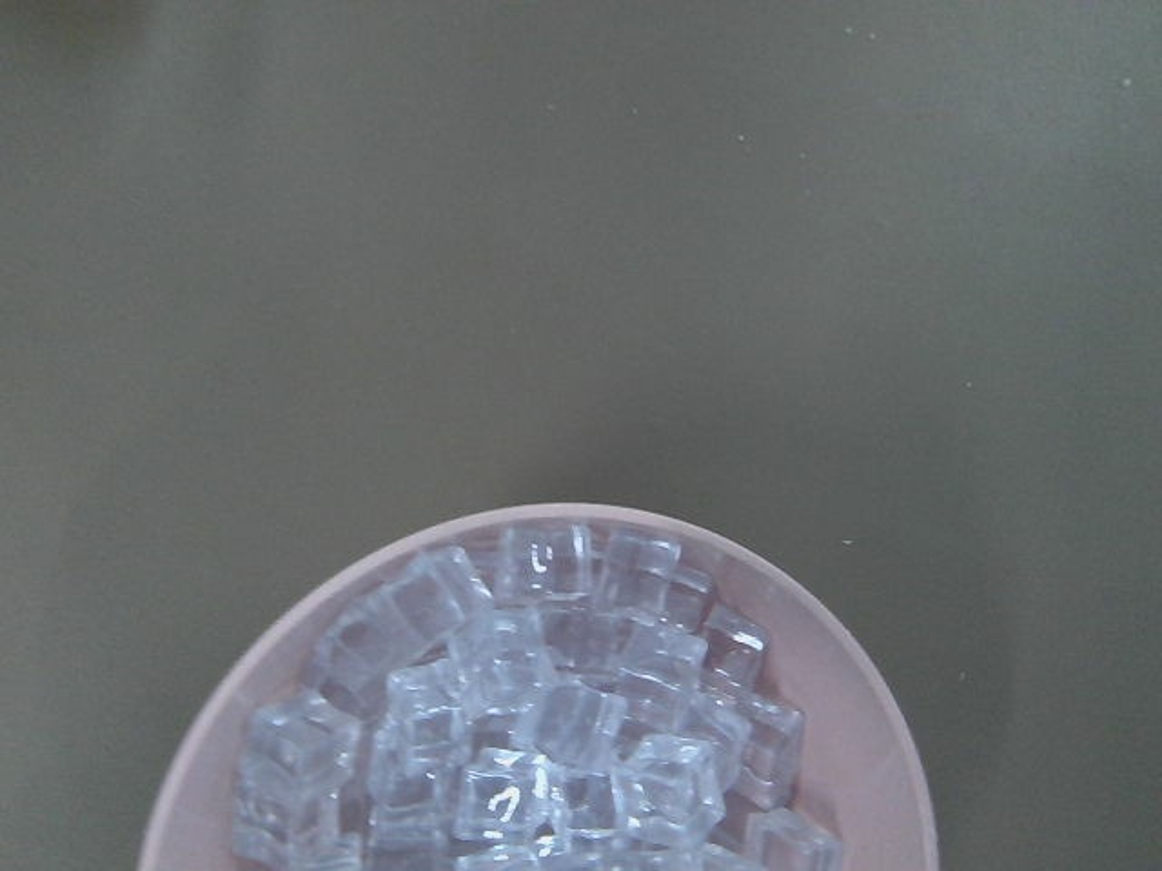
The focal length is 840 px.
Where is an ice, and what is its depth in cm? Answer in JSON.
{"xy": [667, 790], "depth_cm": 24.6}
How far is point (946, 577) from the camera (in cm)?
32.7
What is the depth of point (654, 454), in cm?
31.6
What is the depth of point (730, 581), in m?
0.239
